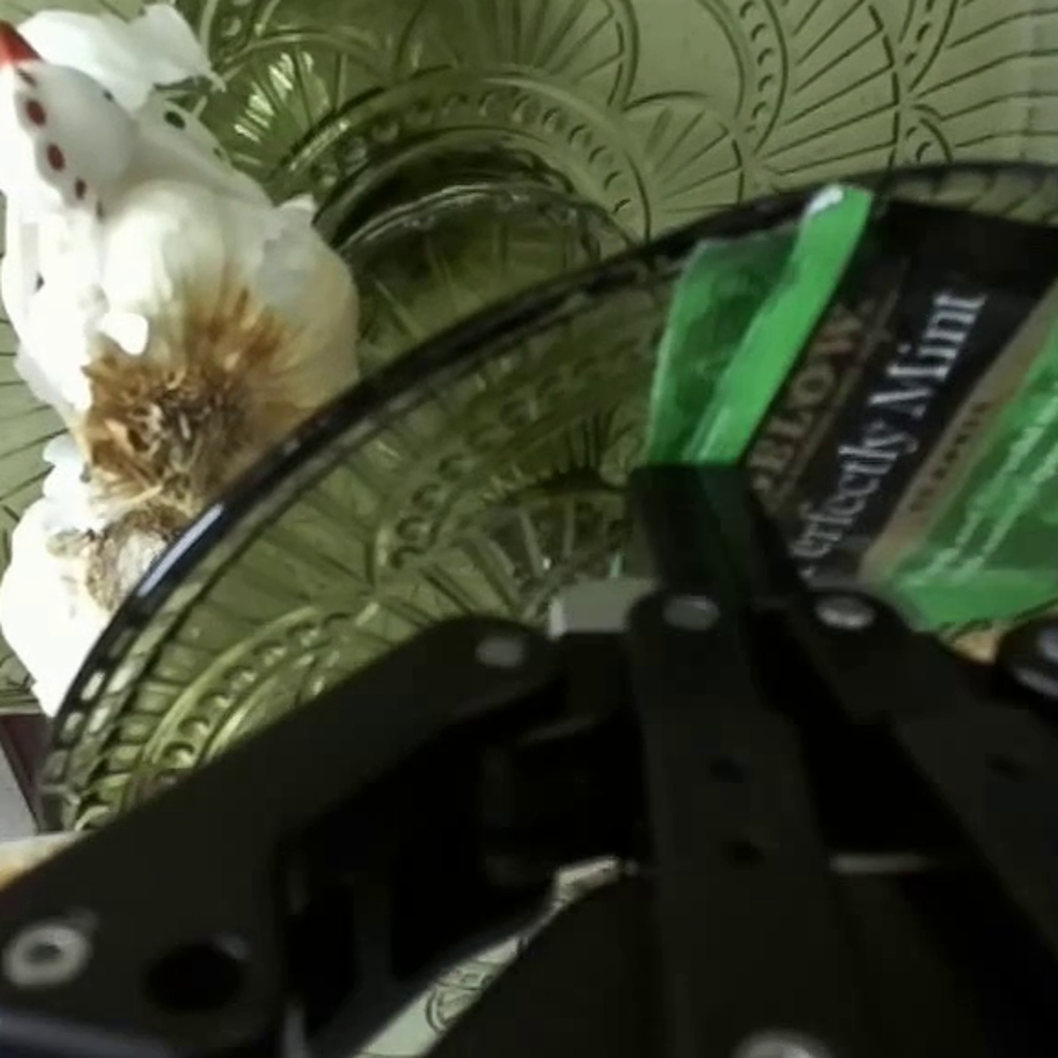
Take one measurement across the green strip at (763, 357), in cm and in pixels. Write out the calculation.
Real size ≈ 3.6 cm
Edges: (708, 462), (855, 187)
Size in pixels = √((855 − 708)² + (462 − 187)²) = 312 px
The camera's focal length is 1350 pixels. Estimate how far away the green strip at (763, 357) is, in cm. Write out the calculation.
Depth = focal length × real size / size in pixels = 1350 × 3.6 / 312 = 15.6 cm
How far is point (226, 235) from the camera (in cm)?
19.9
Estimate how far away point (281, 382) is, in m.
0.208
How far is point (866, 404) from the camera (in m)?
0.165
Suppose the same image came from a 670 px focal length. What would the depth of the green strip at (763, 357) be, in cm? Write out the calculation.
Depth = focal length × real size / size in pixels = 670 × 3.6 / 312 = 7.7 cm
